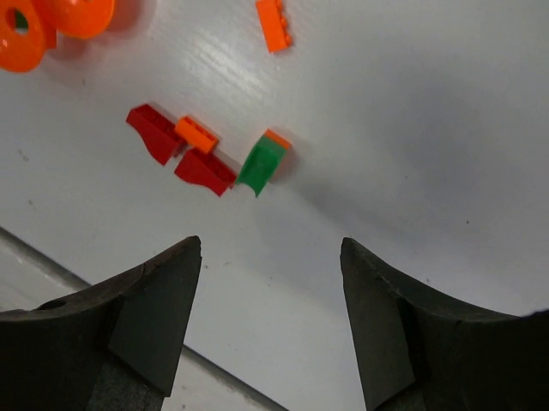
Operator: Not the length, the width: how wide is the green brick? Use a full sentence.
Robot: Edge to edge, the green brick spans 16 mm.
